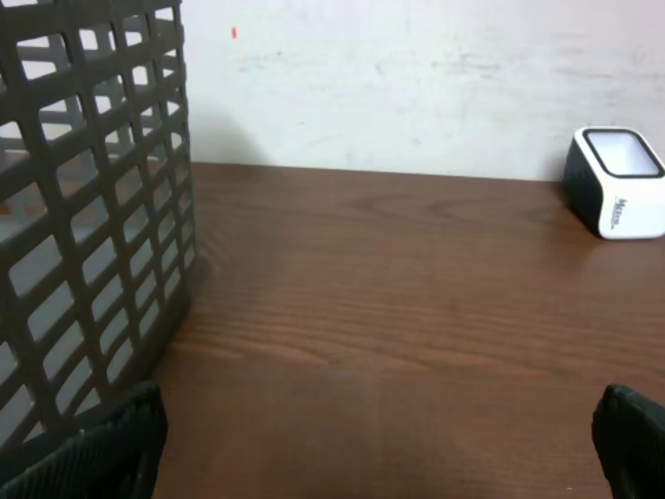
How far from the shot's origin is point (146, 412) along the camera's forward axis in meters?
0.09

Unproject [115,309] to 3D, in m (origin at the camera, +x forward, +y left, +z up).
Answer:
(0.248, 0.113, -0.032)

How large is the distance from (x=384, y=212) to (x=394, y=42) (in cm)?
20.6

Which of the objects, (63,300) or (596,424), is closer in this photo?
(596,424)

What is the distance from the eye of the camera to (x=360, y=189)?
55.8 cm

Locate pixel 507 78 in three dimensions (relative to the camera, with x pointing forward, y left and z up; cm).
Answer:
(53.3, -21.6, 21.1)

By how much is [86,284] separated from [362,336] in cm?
19.0

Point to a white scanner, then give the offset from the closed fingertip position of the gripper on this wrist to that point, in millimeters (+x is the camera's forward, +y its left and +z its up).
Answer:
(622, 183), offset (332, -286, 101)

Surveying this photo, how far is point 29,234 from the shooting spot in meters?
0.18

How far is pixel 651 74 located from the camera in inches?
20.07

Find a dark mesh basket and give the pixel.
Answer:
(54,208)

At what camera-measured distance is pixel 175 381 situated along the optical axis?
31.1 centimetres

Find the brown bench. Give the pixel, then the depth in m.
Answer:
[413,319], 0.358 m

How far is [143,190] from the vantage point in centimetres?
26.5

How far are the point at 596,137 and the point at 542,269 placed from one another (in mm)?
189

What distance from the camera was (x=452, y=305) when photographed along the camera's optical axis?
1.212 ft

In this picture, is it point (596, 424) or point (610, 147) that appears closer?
point (596, 424)

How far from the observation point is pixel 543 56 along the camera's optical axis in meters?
0.52

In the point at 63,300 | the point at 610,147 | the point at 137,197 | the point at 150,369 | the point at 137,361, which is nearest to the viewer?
the point at 63,300

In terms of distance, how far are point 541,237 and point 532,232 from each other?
0.01 m
